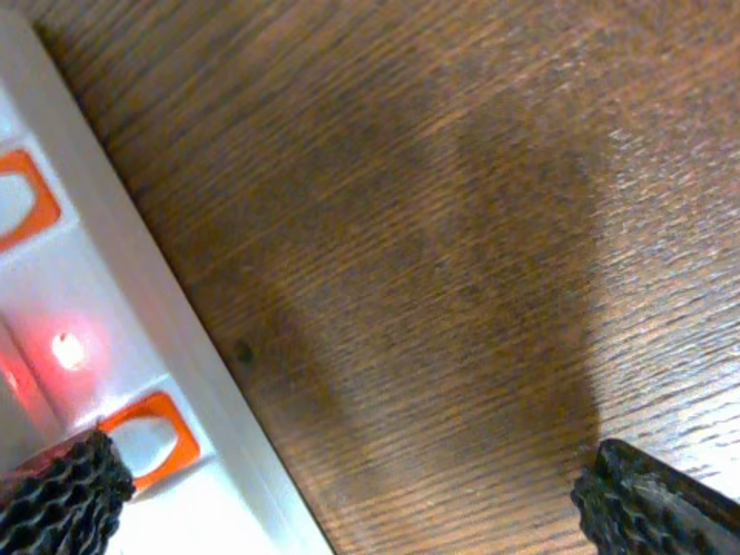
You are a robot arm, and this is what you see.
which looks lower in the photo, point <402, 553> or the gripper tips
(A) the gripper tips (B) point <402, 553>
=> (B)
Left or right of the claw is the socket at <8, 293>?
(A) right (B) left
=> (B)
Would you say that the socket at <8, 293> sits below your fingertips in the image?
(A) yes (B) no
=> (B)
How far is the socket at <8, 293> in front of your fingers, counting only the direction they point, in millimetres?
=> 13 millimetres
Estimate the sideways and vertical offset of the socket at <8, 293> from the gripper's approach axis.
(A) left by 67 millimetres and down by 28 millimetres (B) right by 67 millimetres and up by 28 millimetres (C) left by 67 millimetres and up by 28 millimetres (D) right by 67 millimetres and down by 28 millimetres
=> (C)
